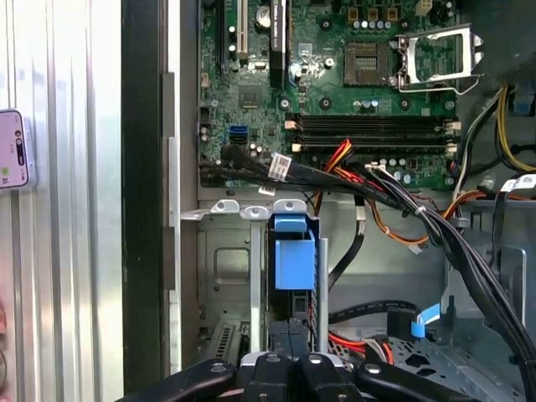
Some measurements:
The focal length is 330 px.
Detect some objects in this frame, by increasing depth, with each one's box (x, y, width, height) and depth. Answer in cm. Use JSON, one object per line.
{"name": "blue plastic drive bracket", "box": [274, 214, 43, 77], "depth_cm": 17.6}
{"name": "green motherboard", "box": [198, 0, 259, 190], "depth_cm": 31.4}

